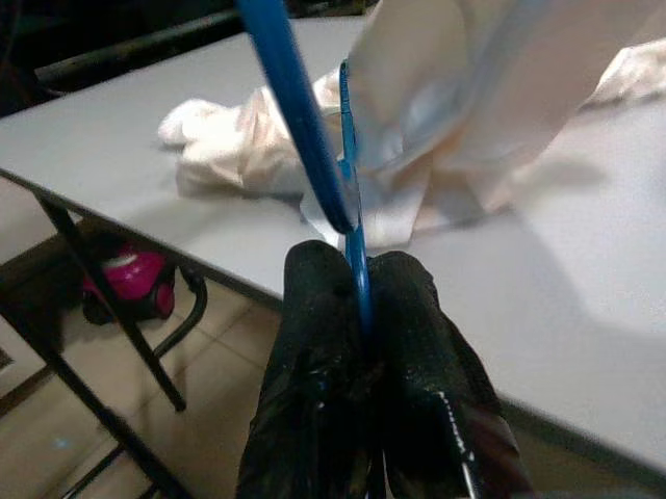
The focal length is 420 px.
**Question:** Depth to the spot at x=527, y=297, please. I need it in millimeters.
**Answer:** 188

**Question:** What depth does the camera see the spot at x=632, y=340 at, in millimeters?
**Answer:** 165

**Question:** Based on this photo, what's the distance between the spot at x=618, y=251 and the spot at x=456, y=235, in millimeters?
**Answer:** 77

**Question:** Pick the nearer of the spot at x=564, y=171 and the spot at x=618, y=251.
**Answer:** spot at x=618, y=251

